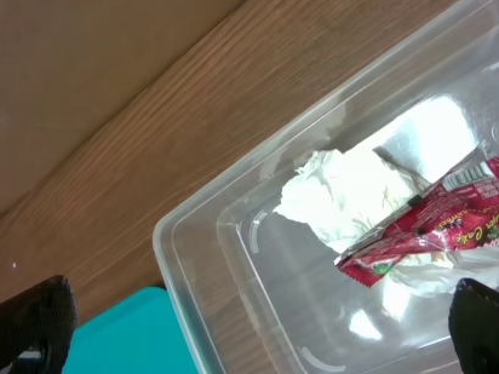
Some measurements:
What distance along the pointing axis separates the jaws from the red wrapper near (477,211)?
0.140 meters
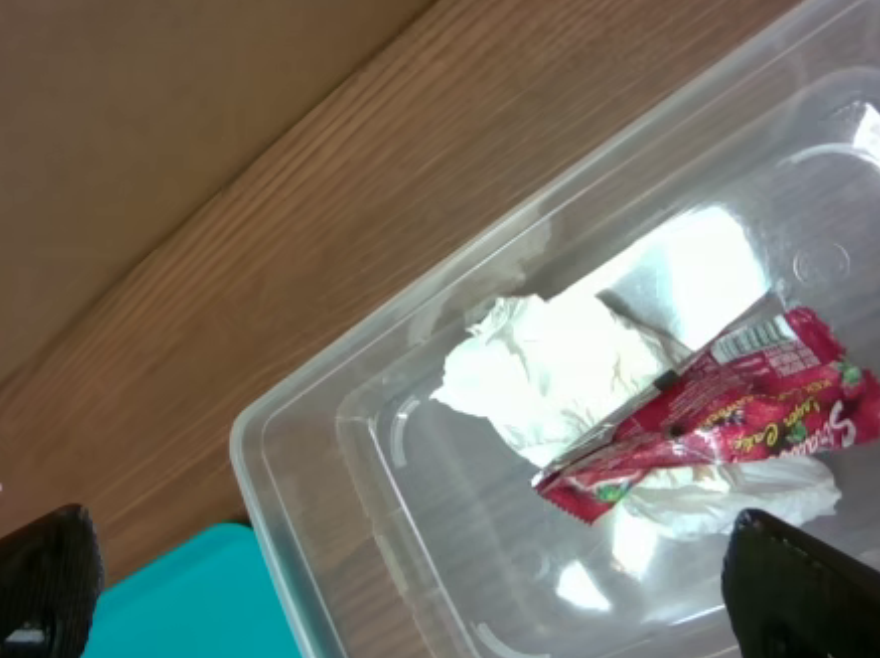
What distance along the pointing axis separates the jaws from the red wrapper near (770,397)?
0.140 meters
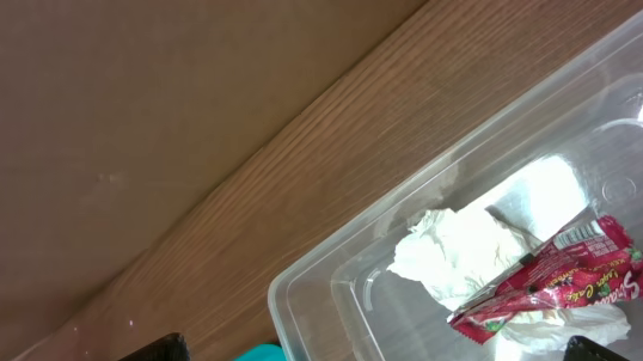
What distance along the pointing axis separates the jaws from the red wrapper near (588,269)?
0.140 meters
